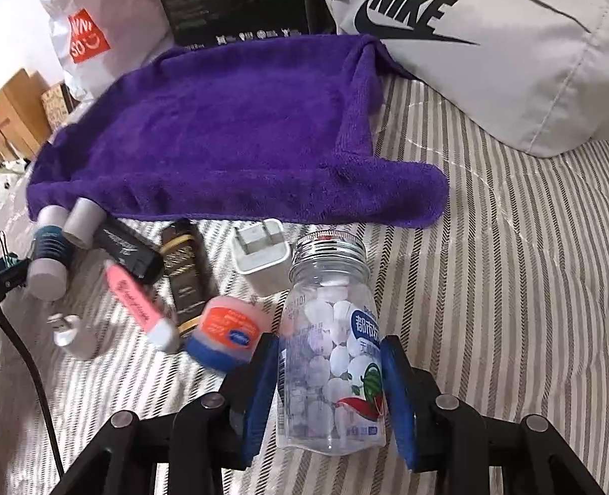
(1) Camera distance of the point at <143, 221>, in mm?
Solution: Close to 205 mm.
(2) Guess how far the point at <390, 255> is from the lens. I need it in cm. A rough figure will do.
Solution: Around 16 cm.
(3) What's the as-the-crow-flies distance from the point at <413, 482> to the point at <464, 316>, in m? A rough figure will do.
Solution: I'd say 0.08 m.
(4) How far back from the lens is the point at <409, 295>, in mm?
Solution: Somewhere near 146 mm.
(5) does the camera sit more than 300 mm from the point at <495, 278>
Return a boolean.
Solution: False
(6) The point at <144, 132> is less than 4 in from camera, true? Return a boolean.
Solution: False
